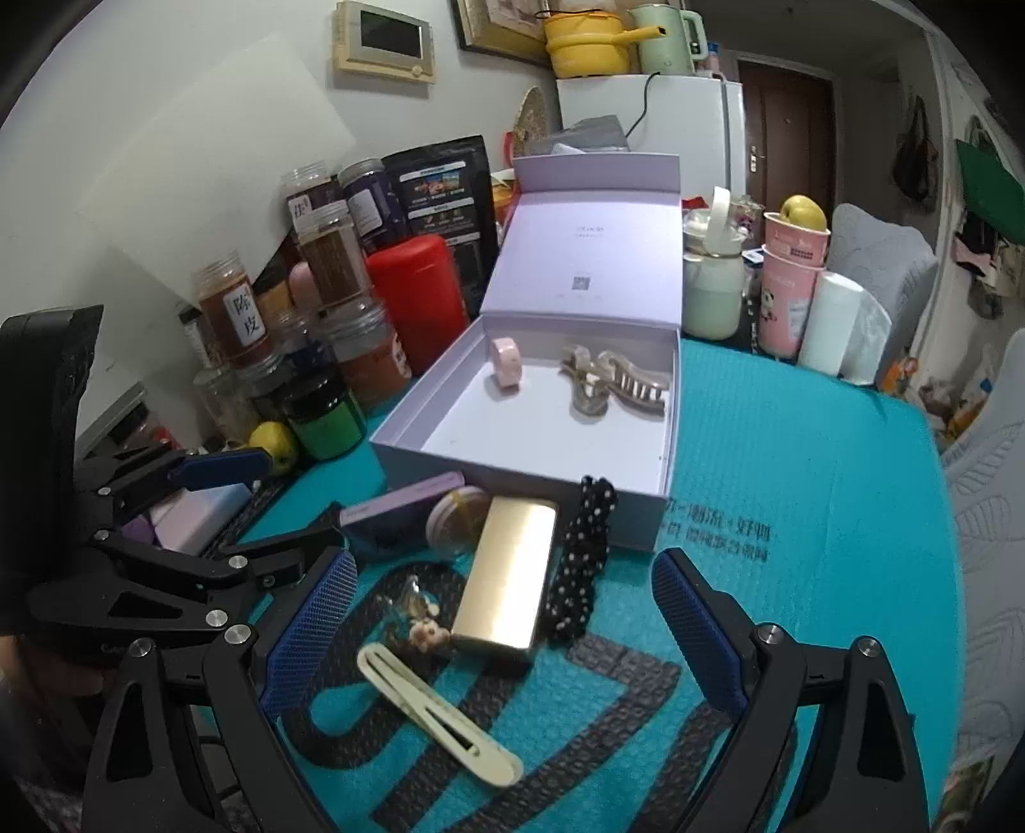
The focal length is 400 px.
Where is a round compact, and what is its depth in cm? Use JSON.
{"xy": [459, 516], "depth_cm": 25.6}
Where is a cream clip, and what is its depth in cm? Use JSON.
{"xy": [436, 712], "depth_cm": 17.5}
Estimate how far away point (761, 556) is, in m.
0.230
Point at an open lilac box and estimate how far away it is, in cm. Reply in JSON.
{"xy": [513, 473], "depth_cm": 25.5}
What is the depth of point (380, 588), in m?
0.262
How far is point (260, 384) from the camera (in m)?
0.359
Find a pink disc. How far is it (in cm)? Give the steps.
Pixel: (508, 361)
Endpoints: (501, 337), (513, 389)
Apparent span = √((513 - 501)² + (389 - 337)²) = 53 px
Physical span ≈ 5.5 cm
Distance from the camera = focal length · physical span / apparent span = 400 · 5.5 / 53 = 41.5 cm
